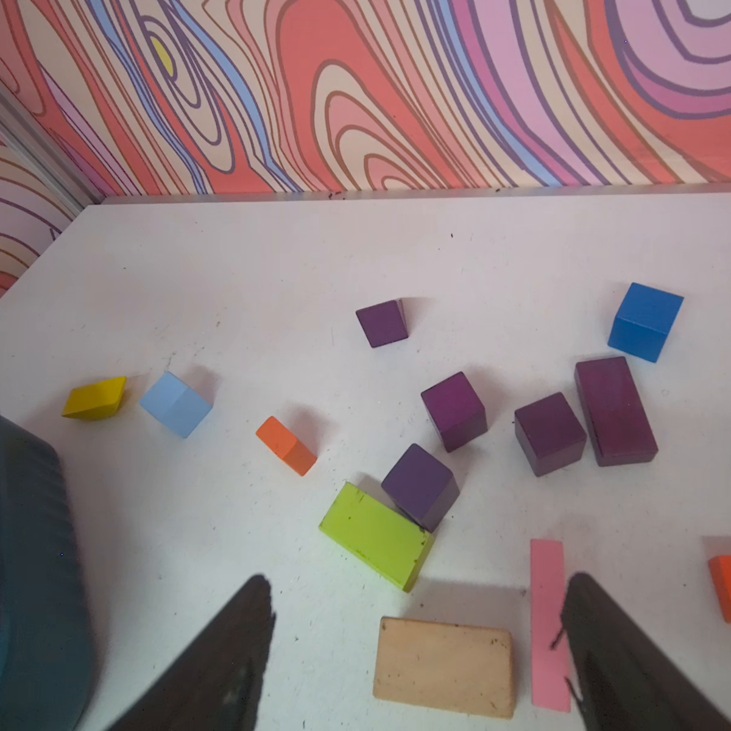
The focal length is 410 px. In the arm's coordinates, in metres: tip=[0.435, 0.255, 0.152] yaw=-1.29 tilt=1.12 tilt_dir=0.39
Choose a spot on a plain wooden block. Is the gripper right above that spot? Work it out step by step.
Plain wooden block: pixel (446, 668)
Going straight down, the gripper lands at: (469, 645)
Offset right in the picture ≈ -0.010 m
Offset up in the picture ≈ -0.007 m
Picture right, in the arm's axes = (cos(yaw), sin(yaw)) = (cos(-1.29), sin(-1.29)) = (0.277, -0.961)
Picture up, in the arm's axes = (-sin(yaw), cos(yaw)) = (0.961, 0.277)
Move = offset right × picture right + offset up × picture up = -0.010 × (0.277, -0.961) + (-0.007) × (0.961, 0.277) = (-0.009, 0.008) m
Target = tip + move = (0.435, 0.255) + (-0.009, 0.008) = (0.426, 0.263) m
Distance to move = √((-0.009)² + 0.008²) = 0.012 m
Lined up (within 0.02 m)? 0.012 < 0.02, so yes
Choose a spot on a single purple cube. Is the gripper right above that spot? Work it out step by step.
Single purple cube: pixel (452, 412)
Going straight down, the gripper lands at: (469, 645)
Offset right in the picture ≈ -0.003 m
Offset up in the picture ≈ 0.110 m
Picture right, in the arm's axes = (cos(yaw), sin(yaw)) = (cos(-1.29), sin(-1.29)) = (0.277, -0.961)
Picture up, in the arm's axes = (-sin(yaw), cos(yaw)) = (0.961, 0.277)
Move = offset right × picture right + offset up × picture up = -0.003 × (0.277, -0.961) + 0.110 × (0.961, 0.277) = (0.105, 0.033) m
Target = tip + move = (0.435, 0.255) + (0.105, 0.033) = (0.540, 0.288) m
Distance to move = √(0.105² + 0.033²) = 0.110 m
Lined up (within 0.02 m)? 0.110 ≥ 0.02, so no
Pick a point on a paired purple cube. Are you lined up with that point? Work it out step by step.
Paired purple cube: pixel (550, 434)
Going straight down, the gripper lands at: (469, 645)
Offset right in the picture ≈ 0.050 m
Offset up in the picture ≈ 0.092 m
Picture right, in the arm's axes = (cos(yaw), sin(yaw)) = (cos(-1.29), sin(-1.29)) = (0.277, -0.961)
Picture up, in the arm's axes = (-sin(yaw), cos(yaw)) = (0.961, 0.277)
Move = offset right × picture right + offset up × picture up = 0.050 × (0.277, -0.961) + 0.092 × (0.961, 0.277) = (0.102, -0.023) m
Target = tip + move = (0.435, 0.255) + (0.102, -0.023) = (0.537, 0.232) m
Distance to move = √(0.102² + (-0.023)²) = 0.105 m
Lined up (within 0.02 m)? 0.105 ≥ 0.02, so no
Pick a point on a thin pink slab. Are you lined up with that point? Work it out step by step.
Thin pink slab: pixel (547, 619)
Going straight down, the gripper lands at: (469, 645)
Offset right in the picture ≈ 0.035 m
Offset up in the picture ≈ 0.010 m
Picture right, in the arm's axes = (cos(yaw), sin(yaw)) = (cos(-1.29), sin(-1.29)) = (0.277, -0.961)
Picture up, in the arm's axes = (-sin(yaw), cos(yaw)) = (0.961, 0.277)
Move = offset right × picture right + offset up × picture up = 0.035 × (0.277, -0.961) + 0.010 × (0.961, 0.277) = (0.019, -0.031) m
Target = tip + move = (0.435, 0.255) + (0.019, -0.031) = (0.454, 0.224) m
Distance to move = √(0.019² + (-0.031)²) = 0.036 m
Lined up (within 0.02 m)? 0.036 ≥ 0.02, so no
